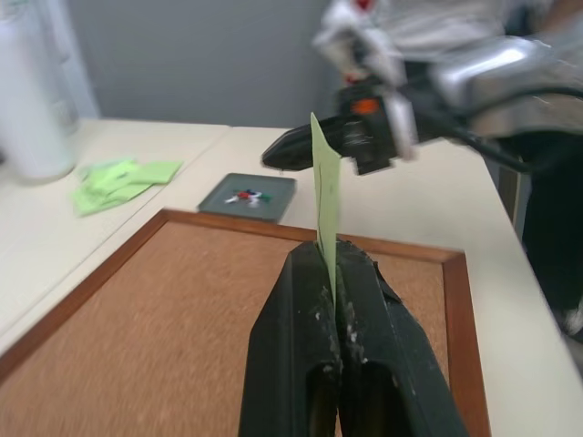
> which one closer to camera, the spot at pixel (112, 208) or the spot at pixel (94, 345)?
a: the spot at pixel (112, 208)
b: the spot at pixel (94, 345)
b
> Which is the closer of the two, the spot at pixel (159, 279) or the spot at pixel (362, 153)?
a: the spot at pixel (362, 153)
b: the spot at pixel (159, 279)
a
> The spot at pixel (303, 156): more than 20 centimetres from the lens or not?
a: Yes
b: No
a
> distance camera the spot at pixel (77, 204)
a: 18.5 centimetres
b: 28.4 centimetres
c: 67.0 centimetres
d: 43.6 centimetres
d
